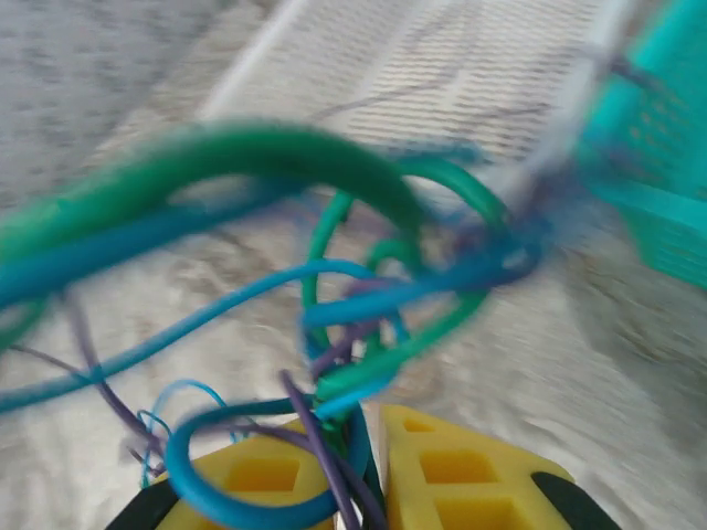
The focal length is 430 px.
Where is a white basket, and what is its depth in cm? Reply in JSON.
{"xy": [387, 72], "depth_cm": 43.6}
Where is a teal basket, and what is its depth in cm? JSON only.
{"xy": [656, 190], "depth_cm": 17.0}
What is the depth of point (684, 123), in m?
0.25
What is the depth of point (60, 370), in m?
0.40
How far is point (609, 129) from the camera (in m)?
0.19
